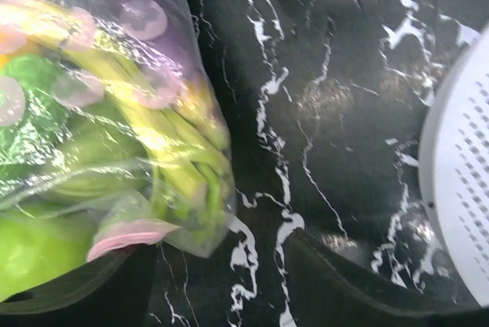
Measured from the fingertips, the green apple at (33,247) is 10.6 cm away.
